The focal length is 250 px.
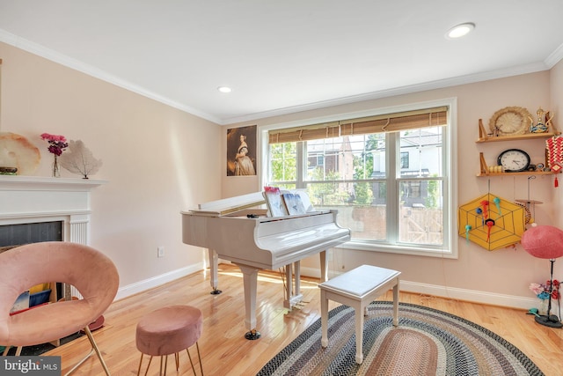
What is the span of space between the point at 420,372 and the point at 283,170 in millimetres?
2863

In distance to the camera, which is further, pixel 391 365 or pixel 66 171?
pixel 66 171

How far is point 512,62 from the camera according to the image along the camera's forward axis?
2.41 metres

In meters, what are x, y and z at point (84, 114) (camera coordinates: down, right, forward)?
(-0.73, -1.98, 2.55)

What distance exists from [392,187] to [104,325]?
3349 mm

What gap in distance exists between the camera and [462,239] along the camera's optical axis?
9.09ft

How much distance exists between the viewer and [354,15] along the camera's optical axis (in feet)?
5.83

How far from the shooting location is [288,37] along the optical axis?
2.03 metres

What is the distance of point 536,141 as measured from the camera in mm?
2479

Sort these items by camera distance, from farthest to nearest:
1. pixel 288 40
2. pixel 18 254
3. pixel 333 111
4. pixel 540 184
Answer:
pixel 333 111 → pixel 540 184 → pixel 288 40 → pixel 18 254

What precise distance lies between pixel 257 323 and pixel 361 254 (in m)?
1.60

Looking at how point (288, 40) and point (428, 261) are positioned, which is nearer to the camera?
point (288, 40)

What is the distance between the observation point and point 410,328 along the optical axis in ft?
7.18

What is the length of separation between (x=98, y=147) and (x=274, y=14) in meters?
2.21

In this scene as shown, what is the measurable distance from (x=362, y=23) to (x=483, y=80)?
1.73m

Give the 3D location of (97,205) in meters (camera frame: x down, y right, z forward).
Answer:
(0.18, -1.91, 2.63)

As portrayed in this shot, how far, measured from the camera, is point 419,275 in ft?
9.71

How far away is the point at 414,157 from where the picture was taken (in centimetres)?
309

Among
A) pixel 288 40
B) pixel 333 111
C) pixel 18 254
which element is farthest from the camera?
pixel 333 111

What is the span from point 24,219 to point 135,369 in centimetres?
153

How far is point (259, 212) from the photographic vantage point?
2.62 m

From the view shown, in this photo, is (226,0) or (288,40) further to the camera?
(288,40)

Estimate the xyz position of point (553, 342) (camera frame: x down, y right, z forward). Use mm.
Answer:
(1203, 2127, 1981)
